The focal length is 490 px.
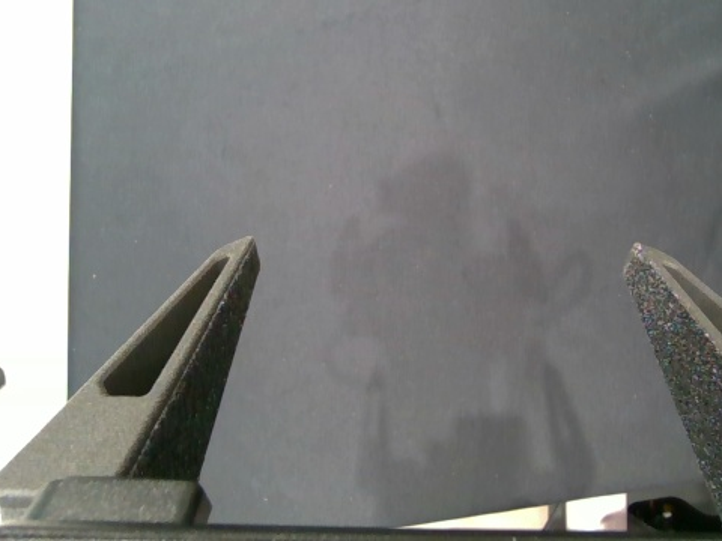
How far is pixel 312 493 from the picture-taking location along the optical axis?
0.291 meters

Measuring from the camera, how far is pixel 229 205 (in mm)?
349

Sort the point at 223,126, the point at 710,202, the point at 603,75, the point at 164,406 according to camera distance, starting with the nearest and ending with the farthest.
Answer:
the point at 164,406, the point at 710,202, the point at 603,75, the point at 223,126

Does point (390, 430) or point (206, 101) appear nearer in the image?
point (390, 430)

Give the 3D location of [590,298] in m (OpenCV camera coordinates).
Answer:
(0.138, 0.017, 0.282)

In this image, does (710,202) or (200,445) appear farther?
(710,202)

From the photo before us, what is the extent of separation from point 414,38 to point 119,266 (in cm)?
26.5

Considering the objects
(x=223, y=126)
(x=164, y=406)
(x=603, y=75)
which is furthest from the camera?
(x=223, y=126)

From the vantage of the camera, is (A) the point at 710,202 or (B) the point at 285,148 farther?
(B) the point at 285,148

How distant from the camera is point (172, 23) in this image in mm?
398

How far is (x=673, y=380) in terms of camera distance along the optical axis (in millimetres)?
99

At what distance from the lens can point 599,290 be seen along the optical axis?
0.282 m

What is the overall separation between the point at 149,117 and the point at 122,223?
0.275 feet

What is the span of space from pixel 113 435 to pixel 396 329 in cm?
23.8

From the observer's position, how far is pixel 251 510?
29.7 cm

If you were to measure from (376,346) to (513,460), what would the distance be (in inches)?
4.08

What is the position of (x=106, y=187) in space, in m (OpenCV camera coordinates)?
(-0.187, -0.062, 0.374)

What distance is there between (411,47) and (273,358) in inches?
9.36

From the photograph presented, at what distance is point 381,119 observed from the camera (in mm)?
340

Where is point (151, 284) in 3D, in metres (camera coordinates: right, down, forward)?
(-0.143, 0.010, 0.347)

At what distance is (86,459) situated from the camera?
0.228ft

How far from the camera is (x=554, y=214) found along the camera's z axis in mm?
298

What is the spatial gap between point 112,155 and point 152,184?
44mm
